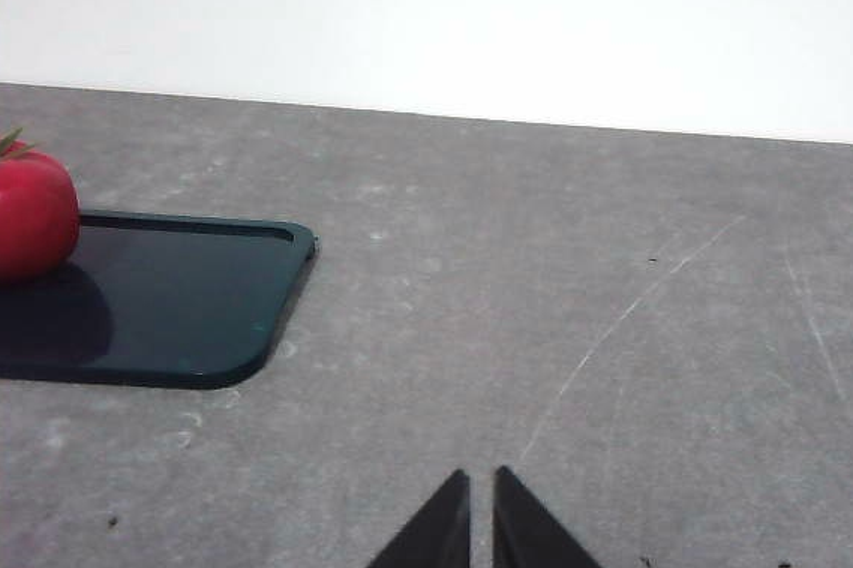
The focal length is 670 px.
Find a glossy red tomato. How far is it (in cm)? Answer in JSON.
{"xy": [32, 195], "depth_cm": 33.9}
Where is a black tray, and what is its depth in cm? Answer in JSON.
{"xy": [161, 300], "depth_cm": 36.3}
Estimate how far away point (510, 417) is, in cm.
31.3
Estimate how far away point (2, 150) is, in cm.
35.0
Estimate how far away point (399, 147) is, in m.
0.604
